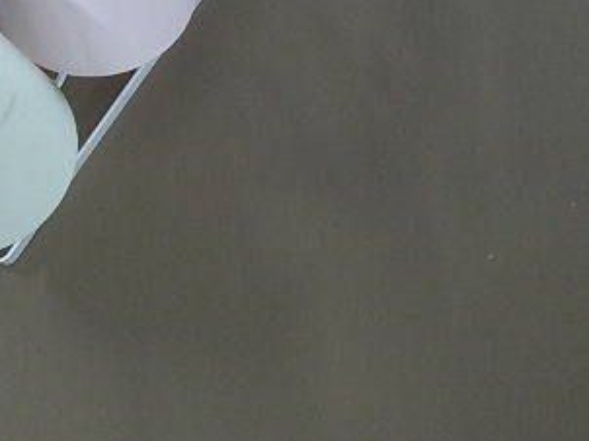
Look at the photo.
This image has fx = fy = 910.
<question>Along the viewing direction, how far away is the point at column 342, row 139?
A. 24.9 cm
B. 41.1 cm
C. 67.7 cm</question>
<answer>B. 41.1 cm</answer>
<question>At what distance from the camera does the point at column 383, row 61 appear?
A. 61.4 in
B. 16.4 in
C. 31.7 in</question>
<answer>B. 16.4 in</answer>
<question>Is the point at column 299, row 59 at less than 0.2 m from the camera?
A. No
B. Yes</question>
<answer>A. No</answer>
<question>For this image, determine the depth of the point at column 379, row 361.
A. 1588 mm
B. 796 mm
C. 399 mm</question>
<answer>C. 399 mm</answer>
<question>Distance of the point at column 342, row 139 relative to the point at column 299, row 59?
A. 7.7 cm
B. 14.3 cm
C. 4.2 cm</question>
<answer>C. 4.2 cm</answer>
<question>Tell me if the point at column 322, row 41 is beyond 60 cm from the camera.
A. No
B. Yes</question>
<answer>A. No</answer>
